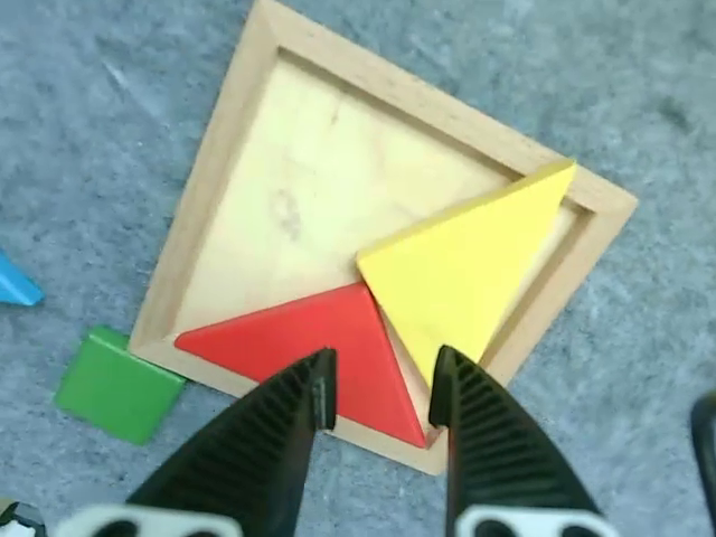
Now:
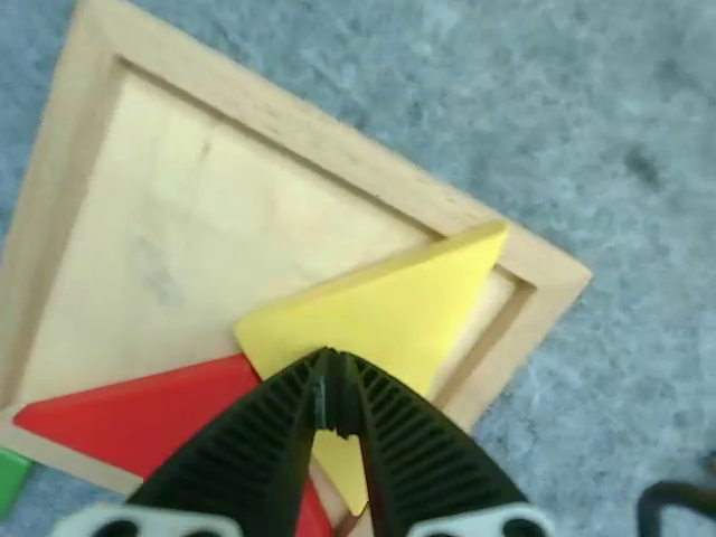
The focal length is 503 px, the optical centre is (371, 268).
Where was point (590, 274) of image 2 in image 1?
[636, 202]
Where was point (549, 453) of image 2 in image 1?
[604, 361]
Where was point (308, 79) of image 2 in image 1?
[412, 58]
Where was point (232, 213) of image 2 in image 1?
[352, 166]
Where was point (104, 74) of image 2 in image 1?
[267, 61]
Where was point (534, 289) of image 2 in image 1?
[593, 214]
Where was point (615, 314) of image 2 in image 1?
[655, 237]
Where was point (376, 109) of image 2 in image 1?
[466, 79]
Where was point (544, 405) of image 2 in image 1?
[600, 318]
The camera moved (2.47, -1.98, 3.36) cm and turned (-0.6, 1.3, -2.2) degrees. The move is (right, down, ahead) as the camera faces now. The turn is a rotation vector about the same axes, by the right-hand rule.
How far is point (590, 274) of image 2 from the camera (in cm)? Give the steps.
Match in image 1: (636, 202)
Lens distortion: small
With the camera's turn undone = (636, 202) rotated by (0.6, -1.3, 2.2) degrees = (624, 207)
Parallax in y = 207 − 274 = -67 px
Pixels from centre = 207 − 268 = -61 px
Depth = (focal length × move down − pixels from centre × move ahead) ÷ parallax = (503 × (-1.98) − (-61) × 3.36) ÷ (-67) = (-995.94 − (-204.96)) ÷ (-67) = -790.98 ÷ (-67) = 11.8 cm
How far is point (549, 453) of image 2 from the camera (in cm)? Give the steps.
Match in image 1: (604, 361)
Lens distortion: small
With the camera's turn undone = (604, 361) rotated by (0.6, -1.3, 2.2) degrees = (586, 363)
Parallax in y = 363 − 453 = -90 px
Pixels from centre = 363 − 268 = 95 px
Depth = (focal length × move down − pixels from centre × move ahead) ÷ parallax = (503 × (-1.98) − 95 × 3.36) ÷ (-90) = (-995.94 − 319.2) ÷ (-90) = -1315.14 ÷ (-90) = 14.6 cm
